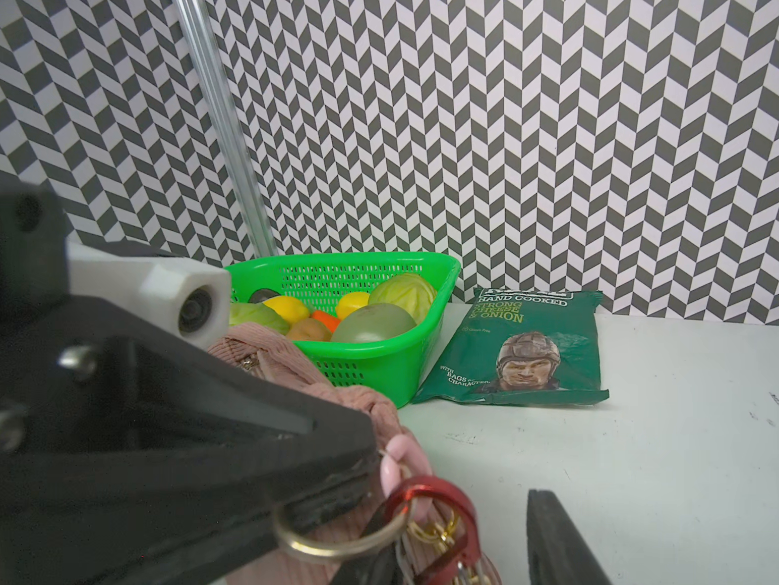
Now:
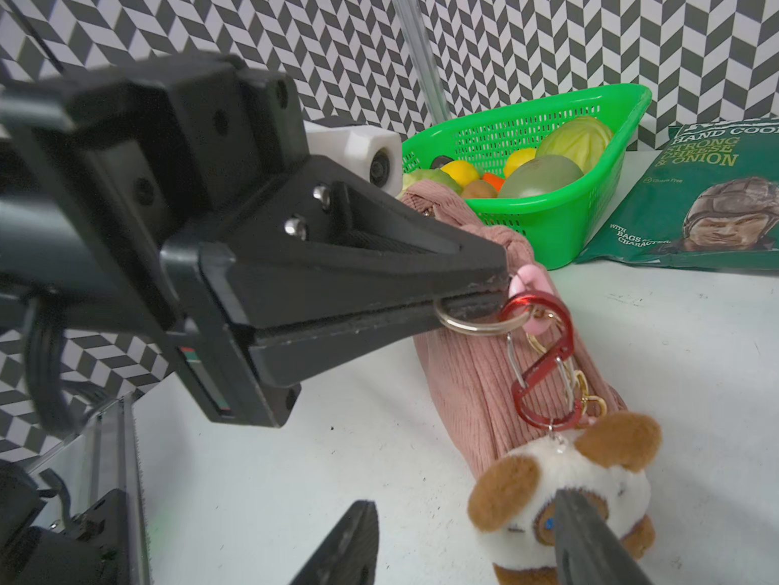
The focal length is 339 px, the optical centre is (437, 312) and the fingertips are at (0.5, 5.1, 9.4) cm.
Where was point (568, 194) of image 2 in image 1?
[404, 342]
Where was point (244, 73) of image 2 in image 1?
out of view
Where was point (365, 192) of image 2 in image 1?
[166, 351]
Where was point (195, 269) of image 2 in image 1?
out of view
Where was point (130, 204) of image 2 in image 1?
out of view
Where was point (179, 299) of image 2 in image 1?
out of view
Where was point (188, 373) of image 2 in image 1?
out of view
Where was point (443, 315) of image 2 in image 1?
[286, 534]
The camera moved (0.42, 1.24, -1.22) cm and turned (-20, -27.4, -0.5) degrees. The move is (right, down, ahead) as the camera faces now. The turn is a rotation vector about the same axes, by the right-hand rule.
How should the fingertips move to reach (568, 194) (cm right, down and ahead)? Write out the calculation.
Match in image 1: (404, 342)
Lens distortion: small, but non-square pixels can throw off triangulation
Depth by eye ≈ 27.5 cm
Right of the camera ≈ 10.6 cm
Down from the camera ≈ -8.9 cm
Offset = (right, down, depth) - fingertips = (10.6, -8.9, 27.5) - (0.5, 5.1, 9.4) = (10.1, -14.0, 18.1) cm
Is that point where the fingertips would close? no
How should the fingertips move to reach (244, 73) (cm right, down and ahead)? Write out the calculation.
Match in image 1: out of view, so can't triangulate
Depth by eye ≈ 10.1 cm
Right of the camera ≈ -5.8 cm
Down from the camera ≈ -6.7 cm
Offset = (right, down, depth) - fingertips = (-5.8, -6.7, 10.1) - (0.5, 5.1, 9.4) = (-6.3, -11.8, 0.7) cm
Is that point where the fingertips would close? no
